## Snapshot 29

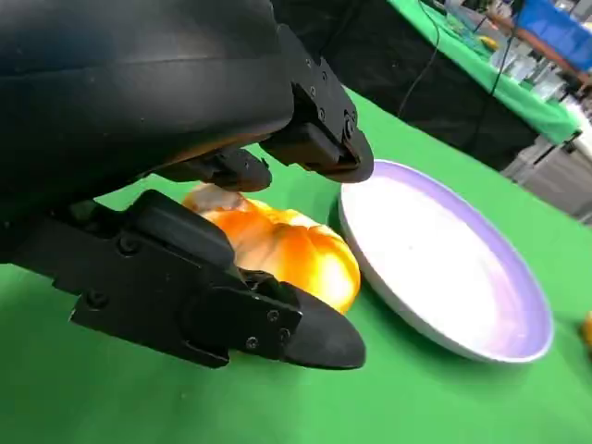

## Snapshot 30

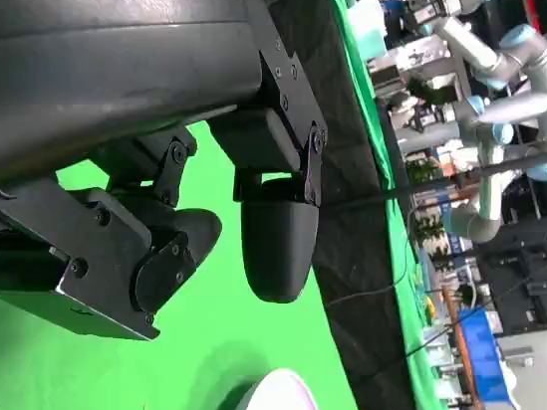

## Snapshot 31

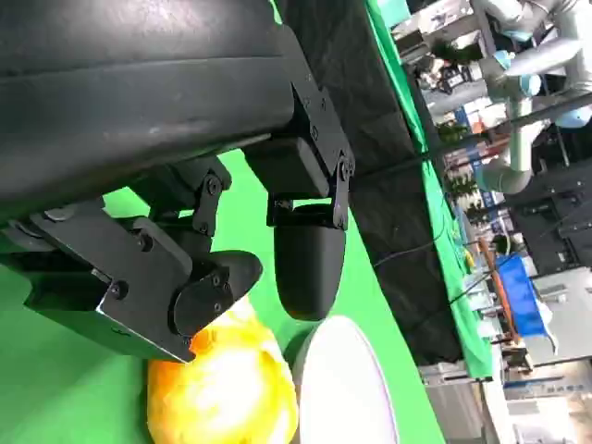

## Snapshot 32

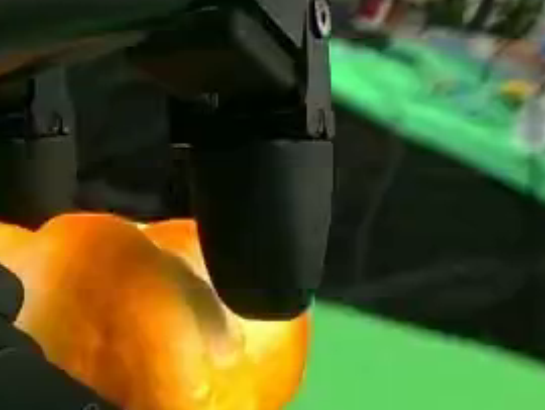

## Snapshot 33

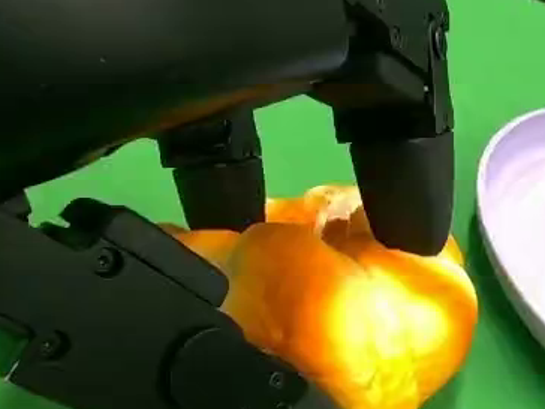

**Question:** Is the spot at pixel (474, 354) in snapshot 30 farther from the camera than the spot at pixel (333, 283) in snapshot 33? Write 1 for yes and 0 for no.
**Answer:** 1

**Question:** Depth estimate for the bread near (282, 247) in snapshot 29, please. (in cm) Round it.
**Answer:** 16 cm

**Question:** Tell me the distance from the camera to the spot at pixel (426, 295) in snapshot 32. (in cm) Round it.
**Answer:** 103 cm

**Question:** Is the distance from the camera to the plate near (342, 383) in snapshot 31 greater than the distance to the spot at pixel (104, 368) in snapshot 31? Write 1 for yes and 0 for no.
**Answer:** 1

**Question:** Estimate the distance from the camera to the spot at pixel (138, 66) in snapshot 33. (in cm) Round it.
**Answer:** 7 cm

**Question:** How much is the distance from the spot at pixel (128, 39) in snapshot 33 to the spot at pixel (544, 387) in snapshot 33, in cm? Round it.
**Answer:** 17 cm

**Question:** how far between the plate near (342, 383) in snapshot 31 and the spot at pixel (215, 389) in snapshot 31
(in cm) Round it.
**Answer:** 22 cm

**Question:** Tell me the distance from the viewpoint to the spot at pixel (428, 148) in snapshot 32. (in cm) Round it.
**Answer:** 97 cm

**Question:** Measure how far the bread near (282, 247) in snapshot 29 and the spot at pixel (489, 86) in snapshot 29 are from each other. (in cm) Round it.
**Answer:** 94 cm

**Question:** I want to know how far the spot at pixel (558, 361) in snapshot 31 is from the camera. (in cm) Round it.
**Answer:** 121 cm

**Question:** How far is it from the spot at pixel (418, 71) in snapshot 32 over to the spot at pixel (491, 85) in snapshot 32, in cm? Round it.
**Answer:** 20 cm

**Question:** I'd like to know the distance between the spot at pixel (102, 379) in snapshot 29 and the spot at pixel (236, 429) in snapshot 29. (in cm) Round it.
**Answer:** 6 cm

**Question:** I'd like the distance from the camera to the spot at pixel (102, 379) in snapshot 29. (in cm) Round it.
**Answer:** 14 cm

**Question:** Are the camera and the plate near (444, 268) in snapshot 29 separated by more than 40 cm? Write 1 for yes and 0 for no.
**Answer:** 0

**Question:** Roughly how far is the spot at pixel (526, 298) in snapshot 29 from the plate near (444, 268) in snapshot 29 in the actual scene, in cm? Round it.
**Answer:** 7 cm

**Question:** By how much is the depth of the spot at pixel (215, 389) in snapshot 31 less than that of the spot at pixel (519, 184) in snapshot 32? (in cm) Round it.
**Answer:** 83 cm

